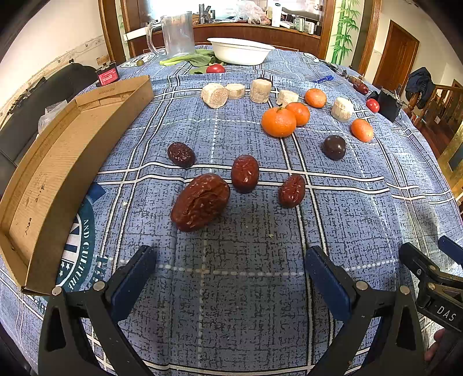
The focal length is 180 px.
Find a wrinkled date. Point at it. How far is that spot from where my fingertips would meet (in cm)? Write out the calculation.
Where the fingertips would meet: at (230, 240), depth ≈ 13.1 cm
Wrinkled date: at (205, 197), depth ≈ 11.0 cm
Forward = object depth − fingertip depth = 11.0 − 13.1 = -2.1 cm
Right of the fingertips ≈ -1.6 cm
Down from the fingertips ≈ -3.3 cm
Total distance = √(forward² + right² + down²) = √((-2.1)² + (-1.6)² + (-3.3)²) = 4.2 cm
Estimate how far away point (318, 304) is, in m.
0.09
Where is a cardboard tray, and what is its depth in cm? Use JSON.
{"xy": [97, 111], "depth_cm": 22.9}
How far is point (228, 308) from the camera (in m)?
0.09
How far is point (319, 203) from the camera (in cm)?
13.2
